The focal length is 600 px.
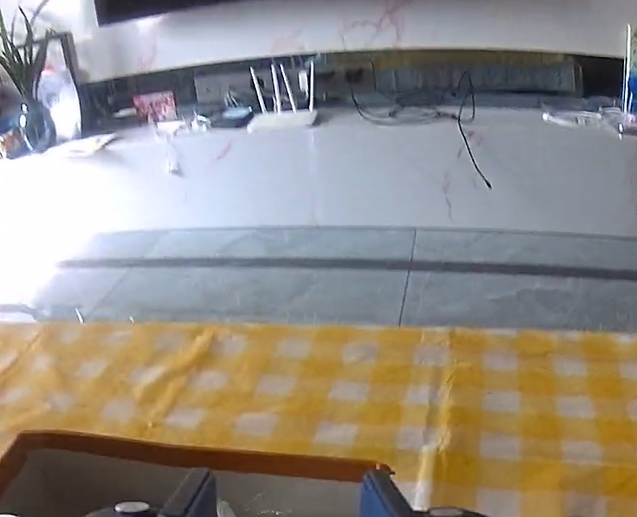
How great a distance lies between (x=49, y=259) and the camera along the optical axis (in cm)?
184.6

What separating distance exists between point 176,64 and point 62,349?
1.547 metres

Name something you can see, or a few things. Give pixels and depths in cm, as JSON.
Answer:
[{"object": "box", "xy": [187, 454], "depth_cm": 28.0}]

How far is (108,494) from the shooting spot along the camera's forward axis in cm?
30.2

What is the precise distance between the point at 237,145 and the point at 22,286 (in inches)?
30.85

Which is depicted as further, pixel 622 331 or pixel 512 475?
pixel 622 331

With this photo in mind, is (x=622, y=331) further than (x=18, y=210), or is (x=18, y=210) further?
(x=18, y=210)

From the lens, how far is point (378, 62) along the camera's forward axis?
5.905ft

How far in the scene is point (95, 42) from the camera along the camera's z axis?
1931 mm

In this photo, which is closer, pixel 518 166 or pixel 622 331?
pixel 622 331

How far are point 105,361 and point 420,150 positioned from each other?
4.072ft

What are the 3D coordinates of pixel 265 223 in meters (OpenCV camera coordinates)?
(-0.160, -0.108, 1.823)

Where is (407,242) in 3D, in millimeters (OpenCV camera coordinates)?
(247, -47, 1660)

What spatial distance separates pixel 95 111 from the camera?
2.073 meters

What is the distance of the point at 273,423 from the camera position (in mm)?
453

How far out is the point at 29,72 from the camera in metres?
1.871

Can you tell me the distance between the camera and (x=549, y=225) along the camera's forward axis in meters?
1.627

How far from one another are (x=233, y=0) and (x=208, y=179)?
1.827 feet
